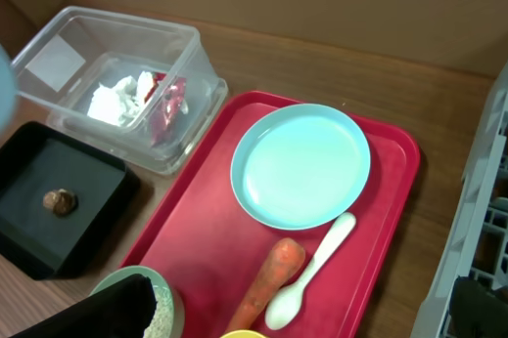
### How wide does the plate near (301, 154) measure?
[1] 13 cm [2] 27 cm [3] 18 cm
[3]

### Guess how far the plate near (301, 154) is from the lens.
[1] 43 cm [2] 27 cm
[1]

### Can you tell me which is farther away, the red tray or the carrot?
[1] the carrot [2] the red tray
[2]

